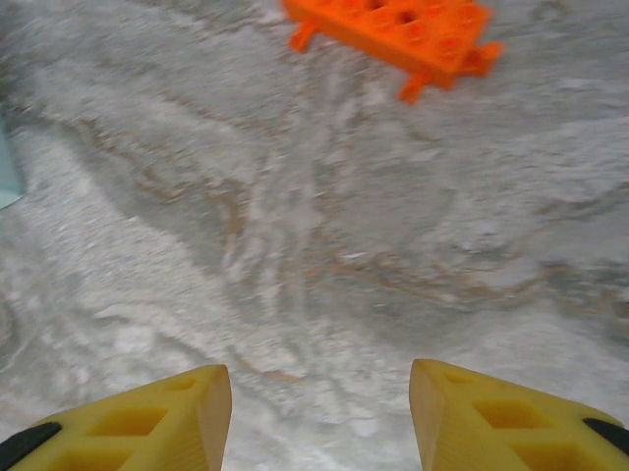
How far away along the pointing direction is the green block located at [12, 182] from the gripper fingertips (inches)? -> Close to 6.0 in.
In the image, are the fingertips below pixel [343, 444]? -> No.
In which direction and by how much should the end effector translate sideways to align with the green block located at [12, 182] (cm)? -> I'd say 18.4 cm left.
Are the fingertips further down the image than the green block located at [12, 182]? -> Yes.
